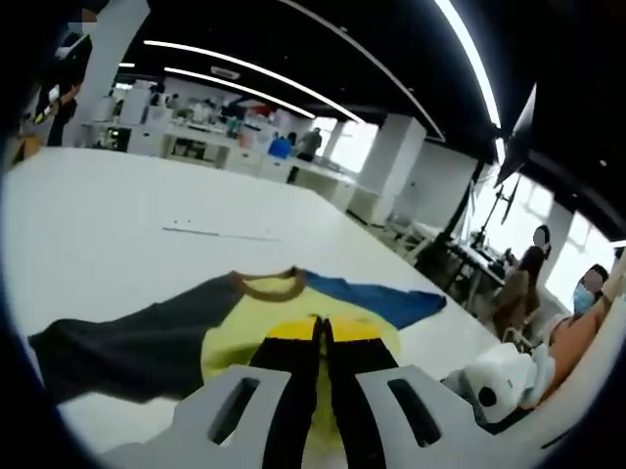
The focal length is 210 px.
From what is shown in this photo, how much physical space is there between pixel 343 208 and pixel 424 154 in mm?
2734

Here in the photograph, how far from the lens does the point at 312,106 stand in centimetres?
548.3

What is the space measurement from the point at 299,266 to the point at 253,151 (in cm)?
209.0

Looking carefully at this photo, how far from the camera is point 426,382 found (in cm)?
4.9

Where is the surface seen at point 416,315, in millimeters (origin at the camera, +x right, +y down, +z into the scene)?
(207, 188, 396)

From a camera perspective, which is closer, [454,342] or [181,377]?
[181,377]

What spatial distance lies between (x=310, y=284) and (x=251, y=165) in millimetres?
2144

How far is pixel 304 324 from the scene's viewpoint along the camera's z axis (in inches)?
3.81

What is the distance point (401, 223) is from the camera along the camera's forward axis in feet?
11.143

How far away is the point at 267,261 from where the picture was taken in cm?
39.1

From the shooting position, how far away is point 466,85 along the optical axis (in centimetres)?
180.7

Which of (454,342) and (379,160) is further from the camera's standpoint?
(379,160)

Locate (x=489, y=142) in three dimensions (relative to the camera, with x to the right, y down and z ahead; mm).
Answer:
(3289, -1723, 2796)

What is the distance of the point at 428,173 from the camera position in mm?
4219

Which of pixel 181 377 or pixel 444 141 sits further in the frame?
pixel 444 141

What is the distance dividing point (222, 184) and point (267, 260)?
465 millimetres

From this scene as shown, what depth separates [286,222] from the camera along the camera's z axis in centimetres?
60.9

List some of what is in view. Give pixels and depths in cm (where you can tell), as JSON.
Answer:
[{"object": "blue sleeve", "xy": [377, 300], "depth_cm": 39.9}, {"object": "dark grey sleeve", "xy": [128, 342]}, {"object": "white table", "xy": [98, 215]}, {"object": "garment", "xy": [244, 327], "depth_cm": 22.5}, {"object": "brown collar", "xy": [269, 285], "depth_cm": 31.8}]
